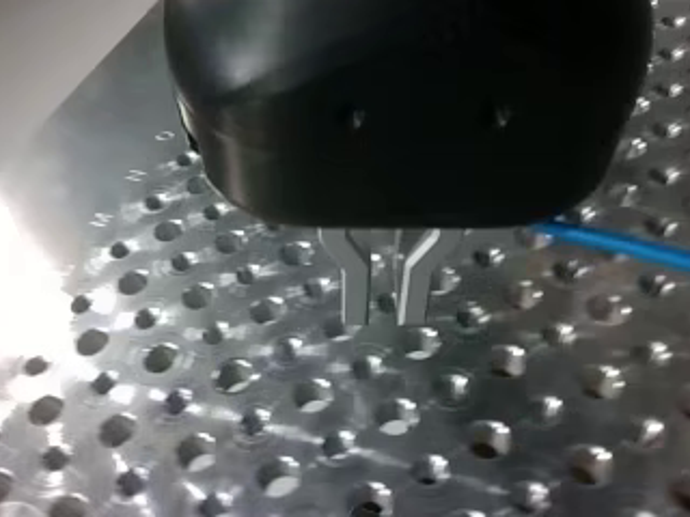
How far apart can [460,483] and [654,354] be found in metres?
0.05

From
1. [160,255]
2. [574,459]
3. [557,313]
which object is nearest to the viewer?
[574,459]

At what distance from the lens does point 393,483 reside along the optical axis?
0.14m

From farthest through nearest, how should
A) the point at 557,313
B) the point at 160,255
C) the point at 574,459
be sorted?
1. the point at 160,255
2. the point at 557,313
3. the point at 574,459

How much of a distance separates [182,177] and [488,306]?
0.10 metres

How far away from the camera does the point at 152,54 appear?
0.26m

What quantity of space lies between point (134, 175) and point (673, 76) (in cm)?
17.4

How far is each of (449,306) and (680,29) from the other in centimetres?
14.2

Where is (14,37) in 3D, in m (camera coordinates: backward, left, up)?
(-0.278, 0.140, 0.093)

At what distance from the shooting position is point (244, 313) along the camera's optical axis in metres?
0.17

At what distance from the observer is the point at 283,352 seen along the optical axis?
0.16 meters

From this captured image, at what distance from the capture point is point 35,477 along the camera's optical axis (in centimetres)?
14.4

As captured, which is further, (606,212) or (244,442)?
(606,212)

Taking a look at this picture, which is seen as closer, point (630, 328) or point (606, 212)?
point (630, 328)

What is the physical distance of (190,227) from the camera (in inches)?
7.52

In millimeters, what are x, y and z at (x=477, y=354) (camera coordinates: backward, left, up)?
(-153, -31, -22)

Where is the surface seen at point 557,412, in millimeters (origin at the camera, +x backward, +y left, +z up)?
(-141, -46, -33)

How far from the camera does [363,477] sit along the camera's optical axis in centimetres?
13.6

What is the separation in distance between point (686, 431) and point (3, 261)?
0.18 m

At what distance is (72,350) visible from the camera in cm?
16.6

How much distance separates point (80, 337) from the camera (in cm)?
16.8

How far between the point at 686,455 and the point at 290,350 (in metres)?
0.09
